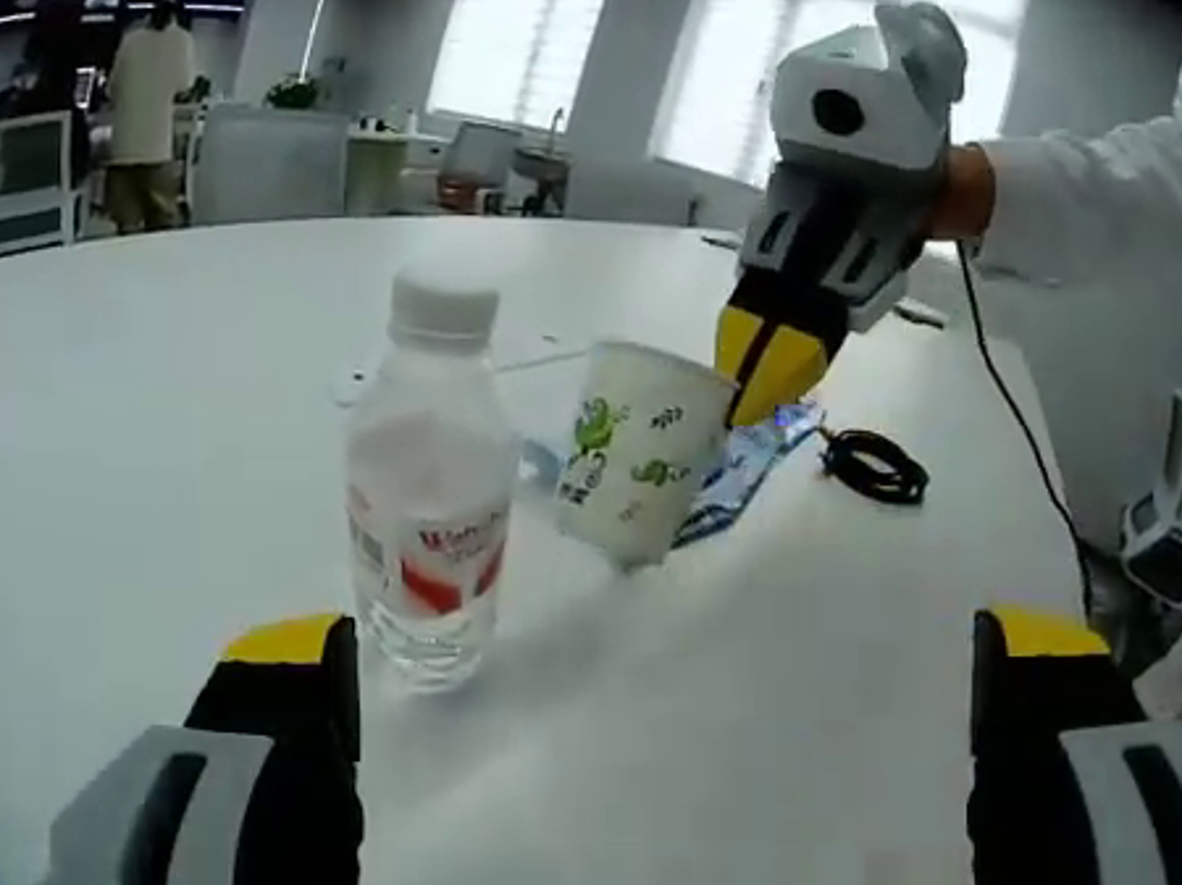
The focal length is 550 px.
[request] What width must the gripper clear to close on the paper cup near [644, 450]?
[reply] That'd be about 5.5cm.
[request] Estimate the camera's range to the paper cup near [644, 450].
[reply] Maybe 21.2cm.
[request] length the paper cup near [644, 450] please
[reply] 8.3cm or so.
